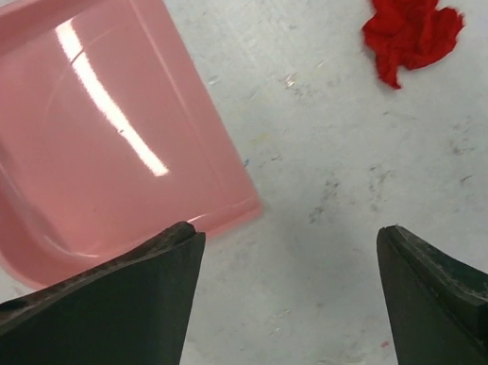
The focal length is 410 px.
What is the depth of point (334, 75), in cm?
22.9
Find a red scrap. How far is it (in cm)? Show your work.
Pixel: (412, 30)
Edge pixels: (363, 30), (438, 1)
Apparent size = √((438 - 363)² + (30 - 1)²) = 80 px
True size ≈ 4.0 cm
Distance from the camera = focal length × true size / apparent size = 410 × 4.0 / 80 = 20.5 cm
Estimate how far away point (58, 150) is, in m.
0.221
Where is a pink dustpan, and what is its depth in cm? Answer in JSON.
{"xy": [64, 121], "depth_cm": 21.8}
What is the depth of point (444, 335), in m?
0.084
